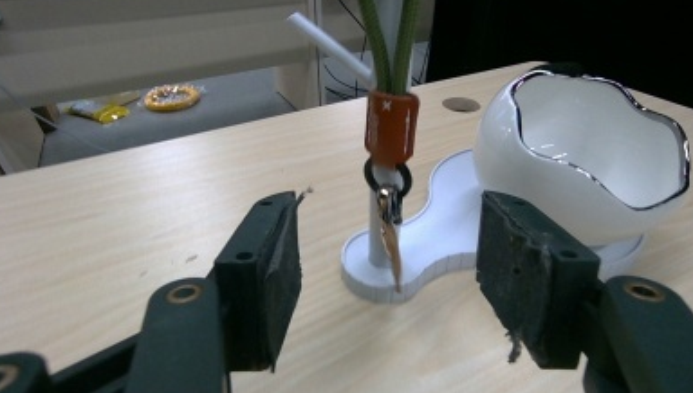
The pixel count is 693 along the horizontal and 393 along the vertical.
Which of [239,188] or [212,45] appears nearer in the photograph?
[239,188]

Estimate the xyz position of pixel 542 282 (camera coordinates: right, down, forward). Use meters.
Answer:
(0.037, 0.016, 0.073)

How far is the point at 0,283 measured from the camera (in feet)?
0.916

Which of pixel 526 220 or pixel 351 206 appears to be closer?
pixel 526 220

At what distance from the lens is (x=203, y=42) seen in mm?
1538

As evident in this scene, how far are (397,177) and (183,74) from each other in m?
1.609

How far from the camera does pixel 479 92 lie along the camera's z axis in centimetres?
55.6

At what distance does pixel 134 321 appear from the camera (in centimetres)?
24.9

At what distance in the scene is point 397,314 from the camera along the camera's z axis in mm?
246

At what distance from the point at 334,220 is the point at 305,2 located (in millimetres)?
1542

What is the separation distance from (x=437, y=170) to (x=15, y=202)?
38.3cm

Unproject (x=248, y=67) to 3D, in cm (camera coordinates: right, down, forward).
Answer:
(-41.8, -55.1, 167.8)

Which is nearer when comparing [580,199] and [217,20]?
[580,199]

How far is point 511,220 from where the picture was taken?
8.8cm

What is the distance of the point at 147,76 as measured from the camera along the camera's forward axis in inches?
59.97

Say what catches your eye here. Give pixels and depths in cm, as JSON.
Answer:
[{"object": "small brown pendant", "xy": [392, 247], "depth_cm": 22.3}, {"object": "orange sleeve", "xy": [392, 125], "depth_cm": 18.4}]

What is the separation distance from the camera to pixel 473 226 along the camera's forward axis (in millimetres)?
294

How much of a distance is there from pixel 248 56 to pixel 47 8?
2.172ft
